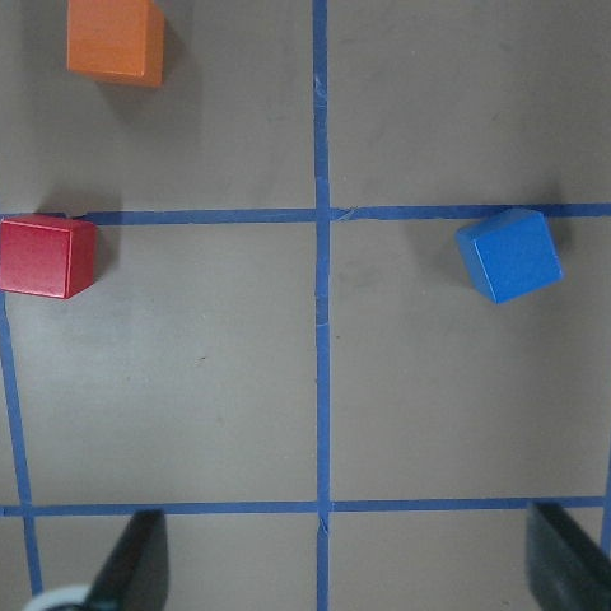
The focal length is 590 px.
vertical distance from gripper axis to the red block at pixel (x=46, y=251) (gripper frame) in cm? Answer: Up: 6.7 cm.
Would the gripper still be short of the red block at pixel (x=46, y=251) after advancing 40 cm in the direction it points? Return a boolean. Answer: False
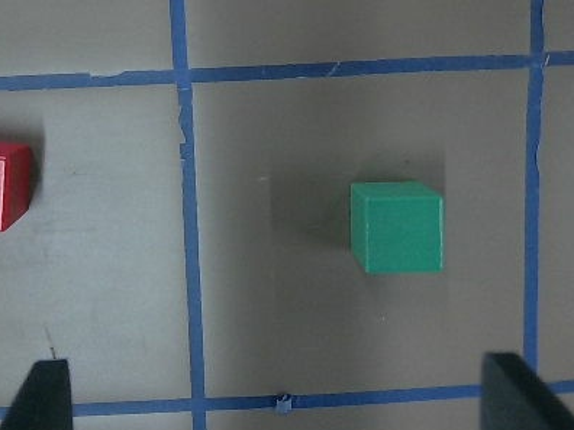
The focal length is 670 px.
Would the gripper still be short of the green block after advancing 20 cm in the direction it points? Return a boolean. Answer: True
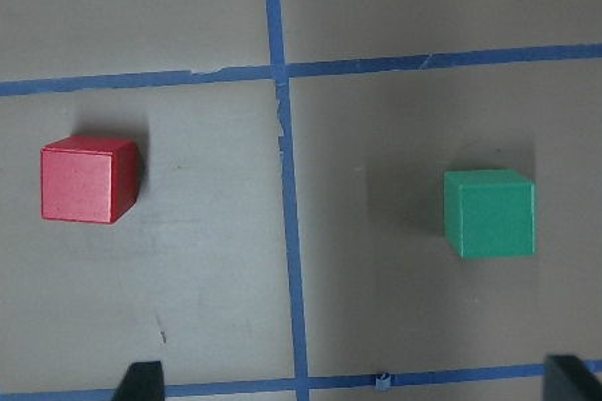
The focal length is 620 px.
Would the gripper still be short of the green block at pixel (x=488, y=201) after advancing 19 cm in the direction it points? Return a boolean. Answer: True
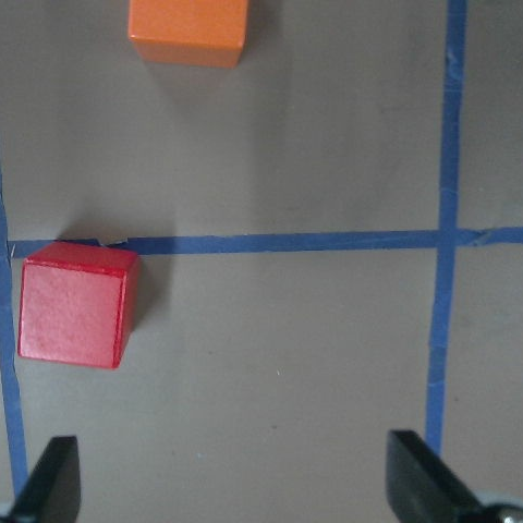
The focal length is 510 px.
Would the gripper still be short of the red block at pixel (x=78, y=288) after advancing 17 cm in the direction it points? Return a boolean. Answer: False
